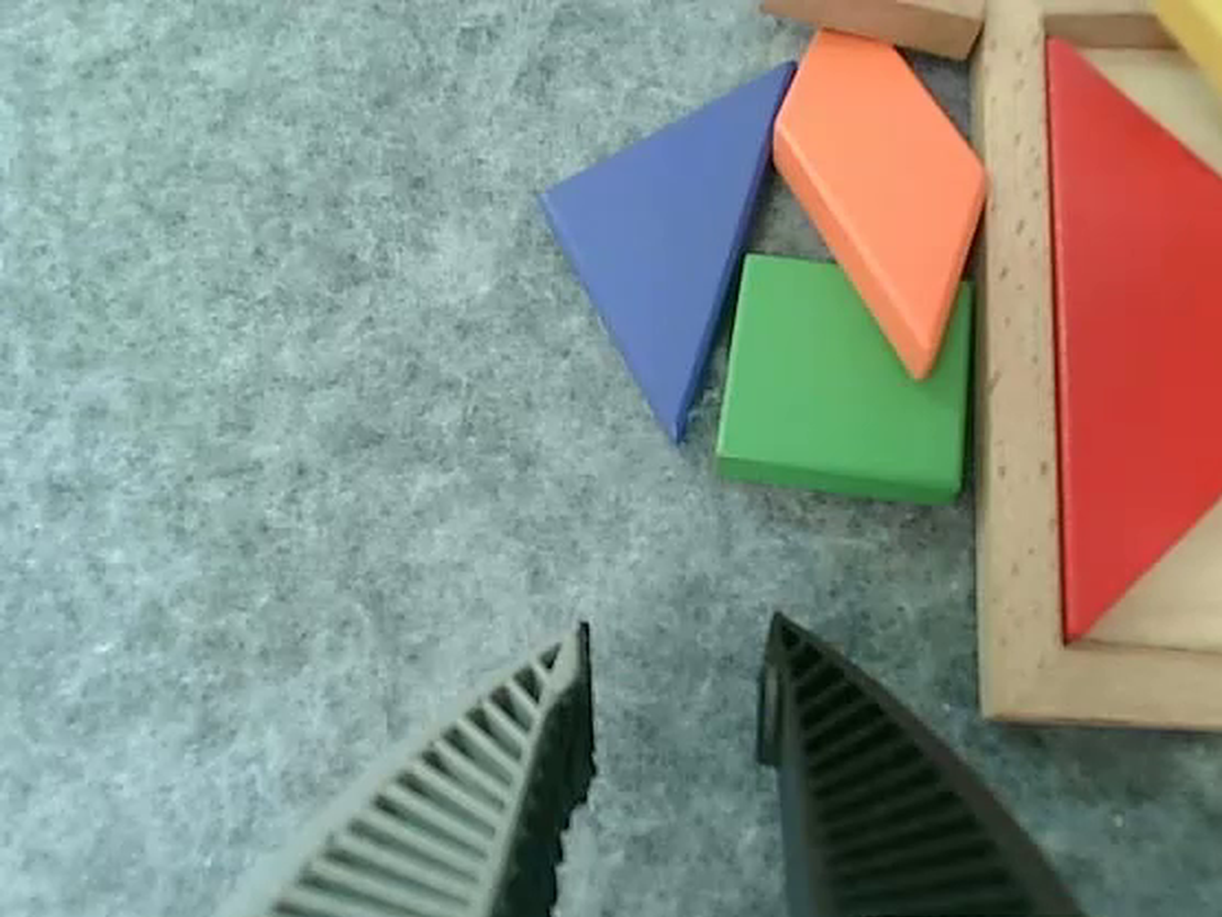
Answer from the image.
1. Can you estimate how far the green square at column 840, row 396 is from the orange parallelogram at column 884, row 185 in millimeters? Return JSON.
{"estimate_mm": 33}
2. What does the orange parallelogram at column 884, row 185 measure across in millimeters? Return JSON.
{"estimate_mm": 25}
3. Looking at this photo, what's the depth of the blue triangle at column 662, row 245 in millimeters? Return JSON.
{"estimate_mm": 150}
